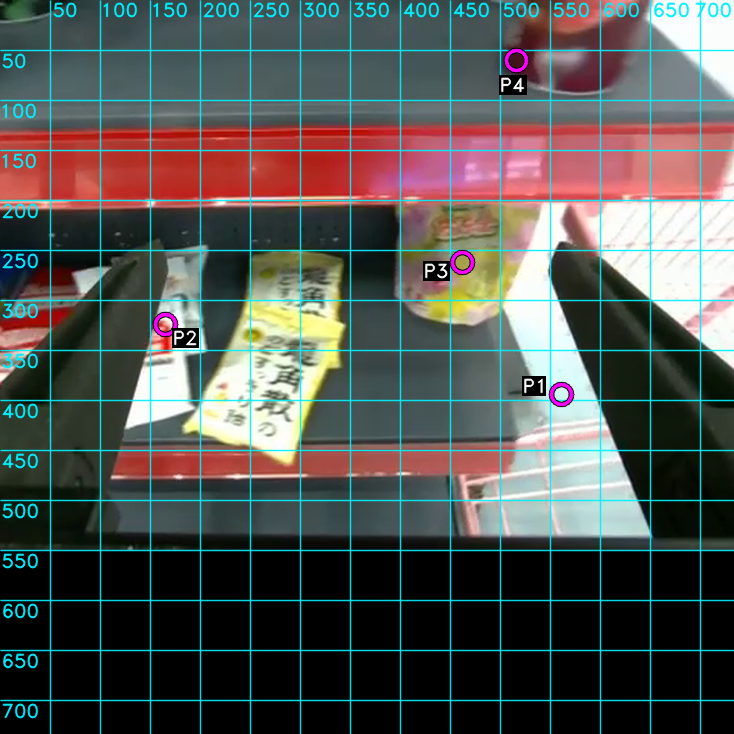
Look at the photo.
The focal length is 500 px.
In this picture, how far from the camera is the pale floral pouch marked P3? About 24.8 inches
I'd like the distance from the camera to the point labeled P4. About 10.8 inches
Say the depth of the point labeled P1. About 47.7 inches
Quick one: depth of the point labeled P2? About 23.5 inches
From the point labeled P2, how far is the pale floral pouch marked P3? About 14.7 inches
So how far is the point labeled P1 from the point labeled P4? About 42.5 inches
